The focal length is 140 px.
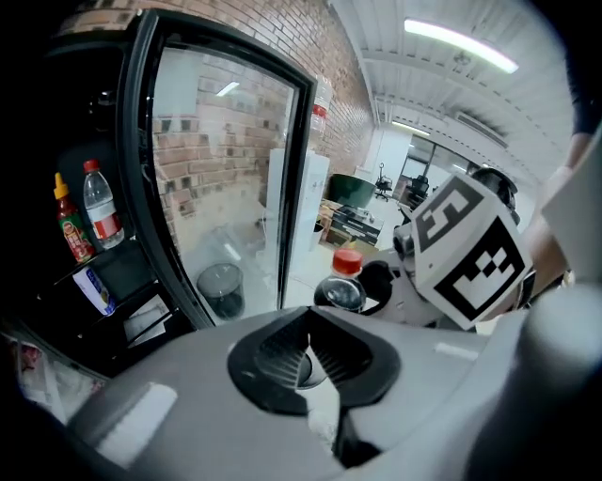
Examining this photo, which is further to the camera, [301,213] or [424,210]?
[301,213]

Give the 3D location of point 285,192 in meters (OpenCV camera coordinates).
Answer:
(-0.056, -0.140, 0.401)

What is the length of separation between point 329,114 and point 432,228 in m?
1.786

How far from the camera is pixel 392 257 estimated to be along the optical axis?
5.83 inches

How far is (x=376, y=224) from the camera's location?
1.235 metres

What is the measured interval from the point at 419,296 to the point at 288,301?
34.91 inches

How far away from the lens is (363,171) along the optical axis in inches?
139.17

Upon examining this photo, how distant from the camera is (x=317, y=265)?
1.201 meters

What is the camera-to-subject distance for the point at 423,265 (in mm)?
71

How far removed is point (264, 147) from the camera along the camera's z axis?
29.6cm

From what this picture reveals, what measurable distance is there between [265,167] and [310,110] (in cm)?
19.1

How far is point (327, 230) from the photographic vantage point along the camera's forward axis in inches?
55.30

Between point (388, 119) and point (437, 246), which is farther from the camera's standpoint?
point (388, 119)

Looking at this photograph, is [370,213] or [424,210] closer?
[424,210]

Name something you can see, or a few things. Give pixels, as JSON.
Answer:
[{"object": "water bottle", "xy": [99, 209]}, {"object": "sauce bottle", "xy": [67, 225]}]

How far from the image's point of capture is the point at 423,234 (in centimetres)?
8.7

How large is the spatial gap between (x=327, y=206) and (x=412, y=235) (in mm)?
1583

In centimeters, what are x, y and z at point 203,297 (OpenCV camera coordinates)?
(-25.7, 14.7, 30.4)
